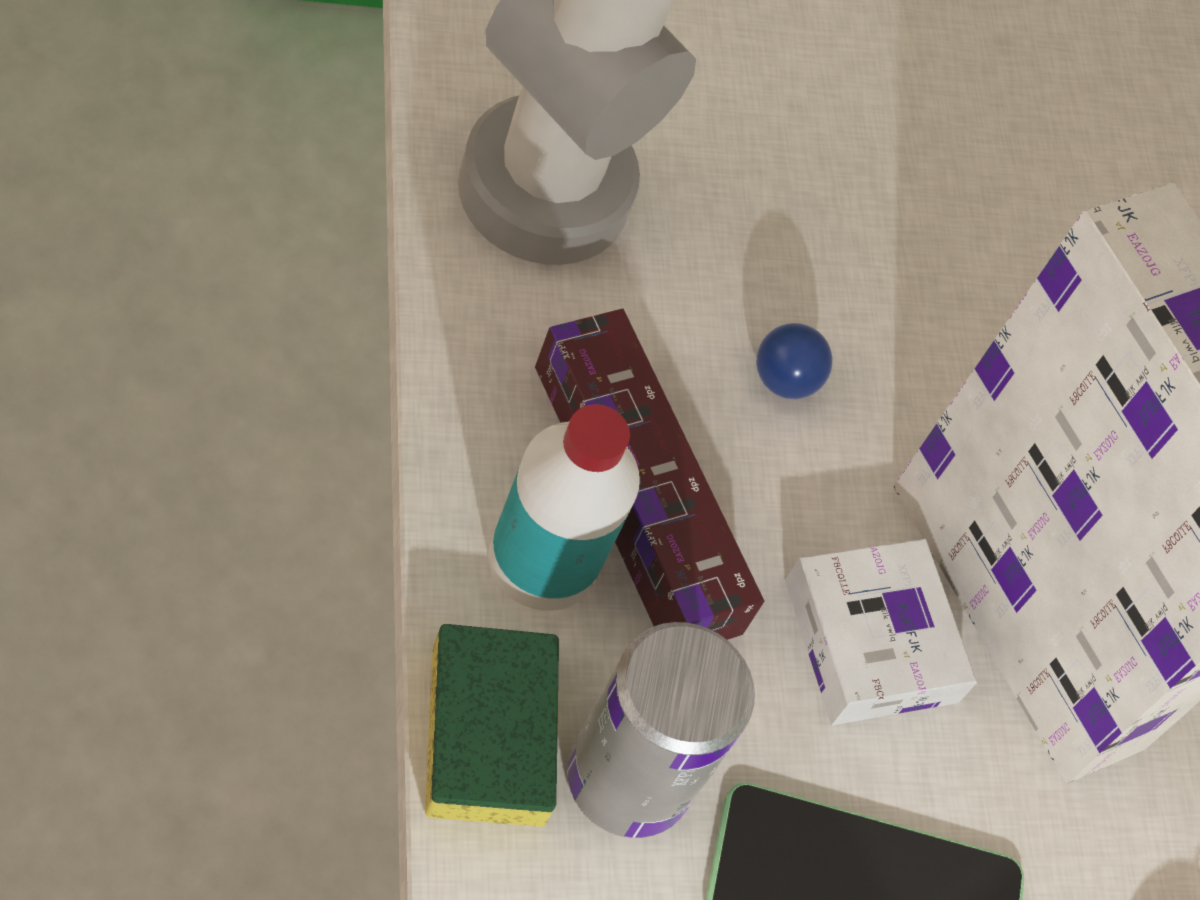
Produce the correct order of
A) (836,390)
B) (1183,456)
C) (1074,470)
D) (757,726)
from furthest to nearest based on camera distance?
(836,390) > (757,726) > (1074,470) > (1183,456)

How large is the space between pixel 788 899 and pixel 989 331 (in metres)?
0.386

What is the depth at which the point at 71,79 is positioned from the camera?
2211 millimetres

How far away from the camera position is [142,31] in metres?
2.257

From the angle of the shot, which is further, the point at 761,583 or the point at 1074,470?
the point at 761,583

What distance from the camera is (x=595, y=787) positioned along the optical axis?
1097 millimetres

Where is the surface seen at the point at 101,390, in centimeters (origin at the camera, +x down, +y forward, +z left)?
(-5.4, 205.2, 45.3)

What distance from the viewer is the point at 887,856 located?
114.4 centimetres

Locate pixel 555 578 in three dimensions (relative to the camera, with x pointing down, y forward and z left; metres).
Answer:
(0.065, 1.146, 0.023)

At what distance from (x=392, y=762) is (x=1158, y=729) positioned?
0.902 m

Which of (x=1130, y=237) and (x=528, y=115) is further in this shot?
(x=528, y=115)

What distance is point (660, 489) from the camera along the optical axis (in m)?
1.179

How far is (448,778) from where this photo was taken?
1.093 m

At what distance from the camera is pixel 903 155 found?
1.383 meters

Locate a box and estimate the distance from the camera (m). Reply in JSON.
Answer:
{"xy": [879, 631], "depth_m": 1.182}

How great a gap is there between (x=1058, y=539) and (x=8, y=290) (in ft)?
4.070

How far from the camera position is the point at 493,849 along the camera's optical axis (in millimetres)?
1110

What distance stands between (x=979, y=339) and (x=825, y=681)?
259 mm
